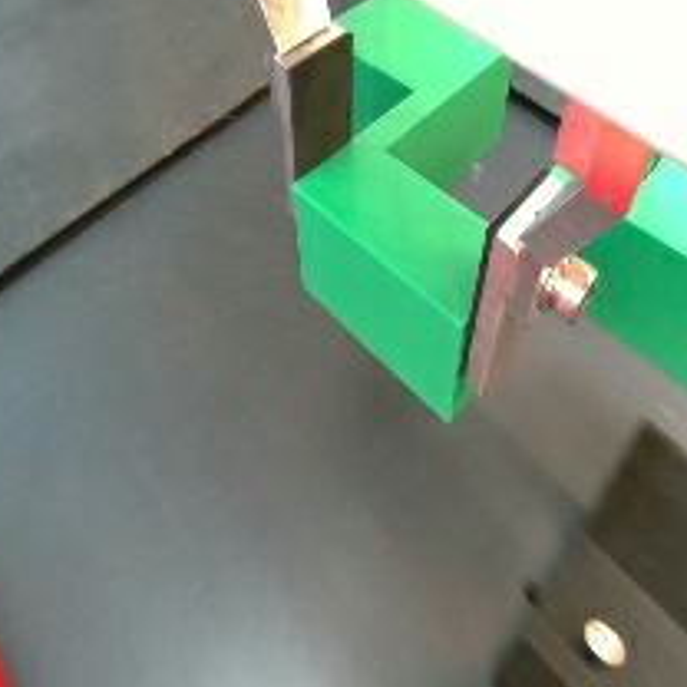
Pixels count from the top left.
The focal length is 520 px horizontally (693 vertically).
Q: For this photo, is the surface at [351, 450] or the surface at [569, 64] closer to the camera?
A: the surface at [569, 64]
Q: Which is farther out, the fixture at [685, 625] or the surface at [414, 315]?
A: the fixture at [685, 625]
Q: How far does the surface at [209, 77] lie from the point of view of this shot? Round it.
A: 33 cm
Q: Now find how far the surface at [209, 77] is from the fixture at [685, 625]. Round it.
A: 32 cm
Q: Out of the surface at [635, 265] and the surface at [364, 503], which is closer in?
A: the surface at [635, 265]
